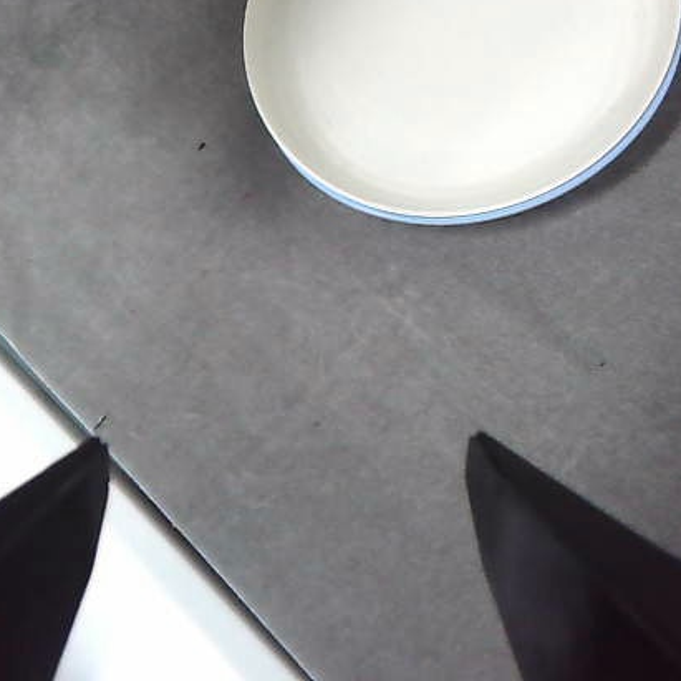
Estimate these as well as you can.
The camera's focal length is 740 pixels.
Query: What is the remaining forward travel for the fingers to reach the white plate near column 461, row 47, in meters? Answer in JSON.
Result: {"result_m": 0.286}
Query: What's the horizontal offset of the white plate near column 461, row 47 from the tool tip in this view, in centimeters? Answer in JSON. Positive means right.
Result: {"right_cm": 8.8}
